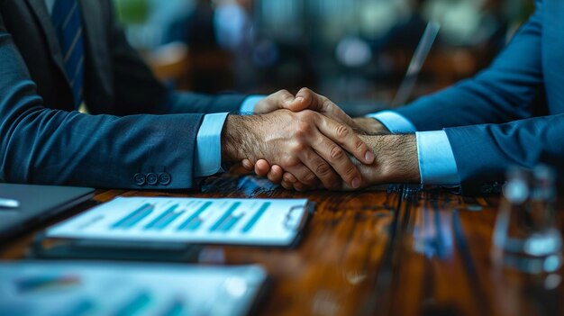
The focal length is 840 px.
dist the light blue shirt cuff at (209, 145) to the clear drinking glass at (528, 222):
44.1cm.
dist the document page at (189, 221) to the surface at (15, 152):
31.4cm.
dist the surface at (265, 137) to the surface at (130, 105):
56.9cm.
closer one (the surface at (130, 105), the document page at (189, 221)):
The document page at (189, 221).
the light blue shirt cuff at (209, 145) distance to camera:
108.7cm.
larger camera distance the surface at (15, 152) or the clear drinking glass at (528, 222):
The surface at (15, 152).
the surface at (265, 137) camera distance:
112.2cm.
